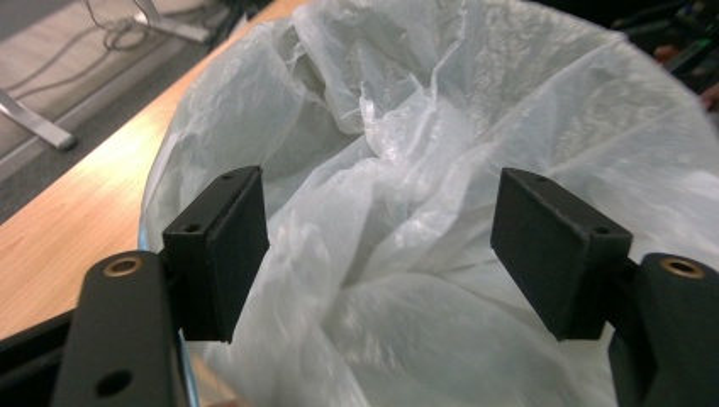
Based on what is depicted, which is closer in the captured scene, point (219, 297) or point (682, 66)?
point (219, 297)

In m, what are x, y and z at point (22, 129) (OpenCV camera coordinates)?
(-1.333, -0.292, 1.447)

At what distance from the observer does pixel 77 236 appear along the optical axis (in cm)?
37.6

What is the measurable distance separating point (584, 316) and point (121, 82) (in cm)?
194.3

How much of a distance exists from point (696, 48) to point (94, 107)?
72.58 inches

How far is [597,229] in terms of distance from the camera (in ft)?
0.247

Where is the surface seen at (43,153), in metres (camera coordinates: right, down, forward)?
(-1.190, -0.188, 1.373)

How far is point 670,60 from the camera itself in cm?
28.1

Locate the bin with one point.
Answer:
(399, 170)

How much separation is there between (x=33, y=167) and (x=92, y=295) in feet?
5.647

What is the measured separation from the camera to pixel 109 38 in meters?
1.807

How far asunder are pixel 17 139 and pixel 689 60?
6.390ft

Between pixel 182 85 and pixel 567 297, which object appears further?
pixel 182 85

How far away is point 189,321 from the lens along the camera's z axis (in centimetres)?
7.8

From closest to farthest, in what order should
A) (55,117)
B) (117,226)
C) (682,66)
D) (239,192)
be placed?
(239,192) → (682,66) → (117,226) → (55,117)

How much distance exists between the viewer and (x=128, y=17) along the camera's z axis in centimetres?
189.0

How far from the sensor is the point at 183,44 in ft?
5.629

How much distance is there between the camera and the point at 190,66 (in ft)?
5.320
